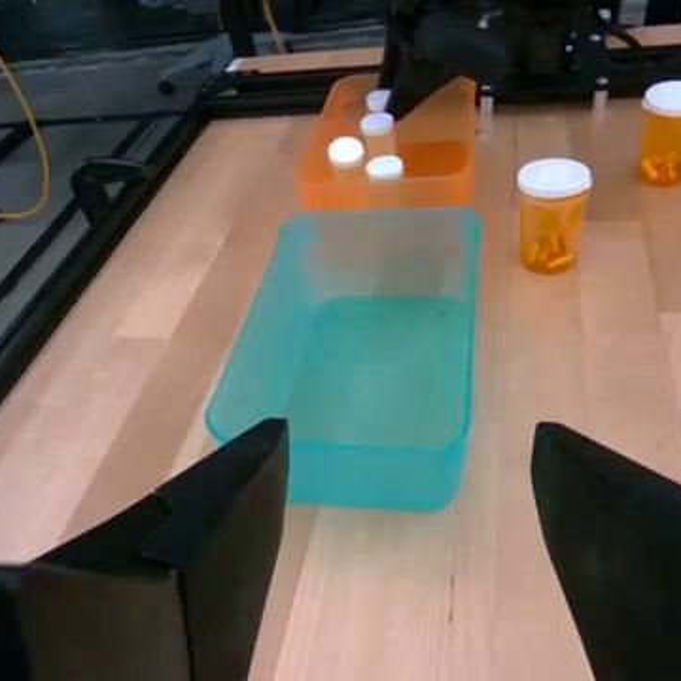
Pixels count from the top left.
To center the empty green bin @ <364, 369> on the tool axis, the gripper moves 0.8 centimetres to the left and 9.2 centimetres down.
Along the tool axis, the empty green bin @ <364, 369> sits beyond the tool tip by 26.7 centimetres.
